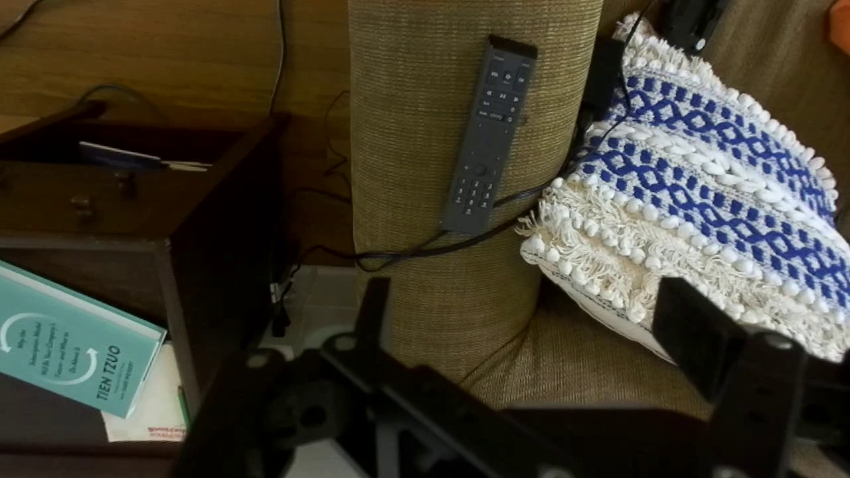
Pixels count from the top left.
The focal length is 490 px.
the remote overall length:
7.1 in.
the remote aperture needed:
1.8 in.
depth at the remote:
17.2 in.
